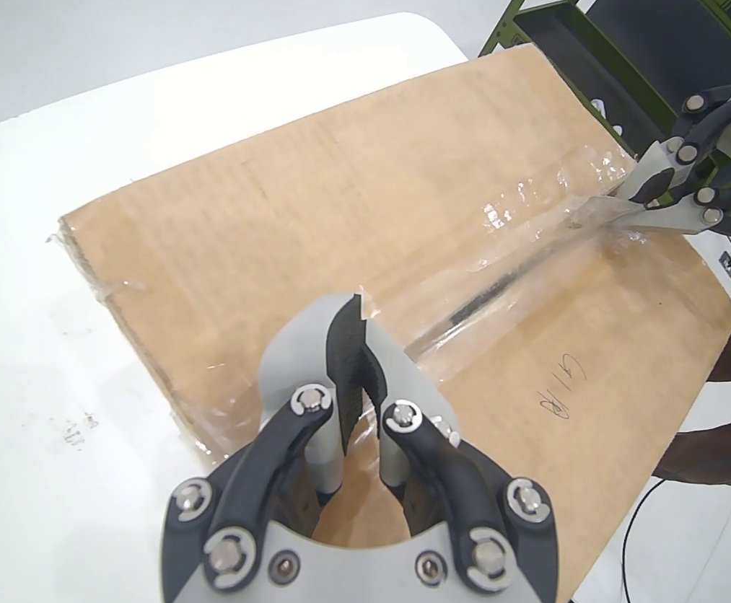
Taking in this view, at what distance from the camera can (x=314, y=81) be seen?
401 mm

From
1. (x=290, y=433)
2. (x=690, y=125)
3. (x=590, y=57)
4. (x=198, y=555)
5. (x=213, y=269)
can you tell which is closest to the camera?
(x=198, y=555)

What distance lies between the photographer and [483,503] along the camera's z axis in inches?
2.54

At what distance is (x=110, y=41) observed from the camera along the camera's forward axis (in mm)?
1090

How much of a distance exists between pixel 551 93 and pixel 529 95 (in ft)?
0.07

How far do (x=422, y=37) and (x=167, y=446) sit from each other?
22.84 inches

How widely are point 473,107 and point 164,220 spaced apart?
18.1 centimetres

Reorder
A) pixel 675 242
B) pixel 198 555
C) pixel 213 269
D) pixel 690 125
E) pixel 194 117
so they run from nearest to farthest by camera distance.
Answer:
pixel 198 555 < pixel 213 269 < pixel 690 125 < pixel 675 242 < pixel 194 117

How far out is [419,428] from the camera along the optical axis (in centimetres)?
8.3

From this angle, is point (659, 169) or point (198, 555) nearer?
point (198, 555)

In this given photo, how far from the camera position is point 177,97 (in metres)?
0.34

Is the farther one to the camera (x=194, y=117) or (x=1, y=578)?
(x=194, y=117)

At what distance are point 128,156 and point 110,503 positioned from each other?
0.957ft

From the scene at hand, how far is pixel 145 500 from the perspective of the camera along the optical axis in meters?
0.23

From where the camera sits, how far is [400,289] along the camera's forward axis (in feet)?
0.51

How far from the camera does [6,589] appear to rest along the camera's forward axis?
18.7cm

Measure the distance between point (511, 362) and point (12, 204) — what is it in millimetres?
396

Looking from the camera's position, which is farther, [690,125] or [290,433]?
[690,125]

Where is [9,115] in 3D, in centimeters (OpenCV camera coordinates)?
(-101.4, -53.4, 91.1)

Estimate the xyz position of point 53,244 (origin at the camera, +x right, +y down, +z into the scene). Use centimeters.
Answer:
(-25.6, -4.7, 27.0)

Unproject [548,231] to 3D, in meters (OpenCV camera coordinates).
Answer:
(0.101, -0.038, 0.191)

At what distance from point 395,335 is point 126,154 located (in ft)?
1.05

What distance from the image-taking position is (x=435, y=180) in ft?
0.60
